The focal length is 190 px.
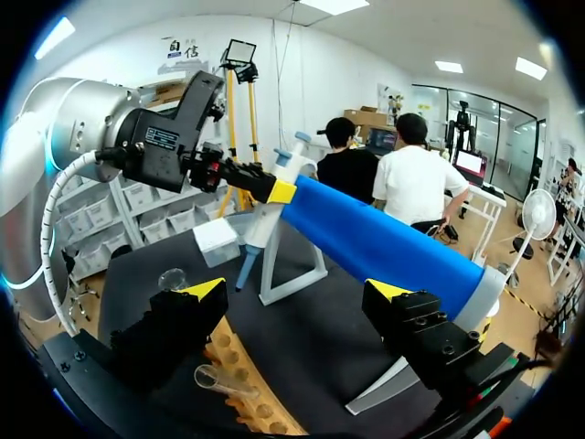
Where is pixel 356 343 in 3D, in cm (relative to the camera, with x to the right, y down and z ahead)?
(11.0, 23.5, 27.9)

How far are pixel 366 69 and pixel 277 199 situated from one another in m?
4.123

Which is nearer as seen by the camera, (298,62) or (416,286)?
(416,286)

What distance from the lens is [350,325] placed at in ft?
1.035

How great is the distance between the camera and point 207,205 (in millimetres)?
1877

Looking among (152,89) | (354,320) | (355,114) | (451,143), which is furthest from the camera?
(355,114)

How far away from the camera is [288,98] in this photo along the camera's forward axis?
7.532 feet

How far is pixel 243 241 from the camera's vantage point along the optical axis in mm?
513

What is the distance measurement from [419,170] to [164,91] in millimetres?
2176

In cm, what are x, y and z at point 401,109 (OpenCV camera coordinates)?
(272.2, -268.7, 390.5)

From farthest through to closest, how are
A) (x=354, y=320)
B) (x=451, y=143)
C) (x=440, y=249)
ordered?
(x=451, y=143) > (x=354, y=320) > (x=440, y=249)

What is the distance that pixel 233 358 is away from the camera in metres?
0.197

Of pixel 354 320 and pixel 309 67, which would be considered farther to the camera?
pixel 309 67

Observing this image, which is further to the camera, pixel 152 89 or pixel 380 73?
pixel 380 73

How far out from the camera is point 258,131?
2.241 metres

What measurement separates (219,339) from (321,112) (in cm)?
308.1

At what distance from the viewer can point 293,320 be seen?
1.104 ft

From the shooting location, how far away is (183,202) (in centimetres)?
180.1

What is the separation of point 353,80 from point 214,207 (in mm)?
3123

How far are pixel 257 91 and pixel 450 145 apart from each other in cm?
276.7

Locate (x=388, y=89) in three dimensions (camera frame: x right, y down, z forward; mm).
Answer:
(2136, -2863, 3391)

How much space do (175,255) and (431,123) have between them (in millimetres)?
6030

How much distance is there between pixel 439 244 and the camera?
0.113 metres
